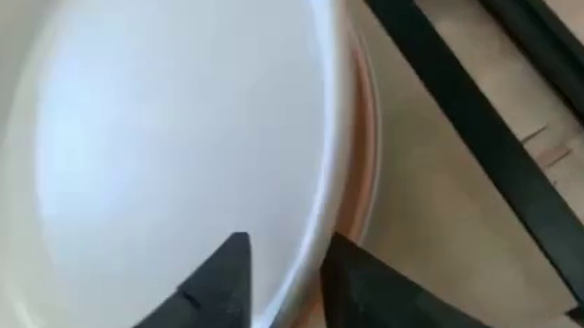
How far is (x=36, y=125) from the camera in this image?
0.190 metres

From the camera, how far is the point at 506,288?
28.3 centimetres

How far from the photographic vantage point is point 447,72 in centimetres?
13.4

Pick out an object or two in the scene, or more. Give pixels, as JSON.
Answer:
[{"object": "salmon plate", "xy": [363, 163]}]

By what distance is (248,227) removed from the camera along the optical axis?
0.437ft

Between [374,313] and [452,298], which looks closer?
[374,313]

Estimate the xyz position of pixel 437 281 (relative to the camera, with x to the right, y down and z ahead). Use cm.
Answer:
(9.1, 7.5, 29.5)

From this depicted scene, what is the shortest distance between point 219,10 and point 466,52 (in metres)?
0.210

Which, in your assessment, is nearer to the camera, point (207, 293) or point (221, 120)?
point (207, 293)

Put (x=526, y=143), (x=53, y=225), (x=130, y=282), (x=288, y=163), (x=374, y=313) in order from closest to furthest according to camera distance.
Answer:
(x=374, y=313) < (x=288, y=163) < (x=130, y=282) < (x=53, y=225) < (x=526, y=143)

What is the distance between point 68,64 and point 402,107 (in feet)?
0.702

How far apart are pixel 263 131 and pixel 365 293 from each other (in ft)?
0.234

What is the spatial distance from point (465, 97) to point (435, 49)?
17 mm

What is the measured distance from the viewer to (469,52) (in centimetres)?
30.7

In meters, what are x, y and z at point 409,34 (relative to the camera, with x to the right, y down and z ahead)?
(0.034, -0.038, 0.139)

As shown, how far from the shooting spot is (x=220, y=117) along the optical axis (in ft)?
0.483

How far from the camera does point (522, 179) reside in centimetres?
12.4

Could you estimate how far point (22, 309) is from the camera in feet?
0.547
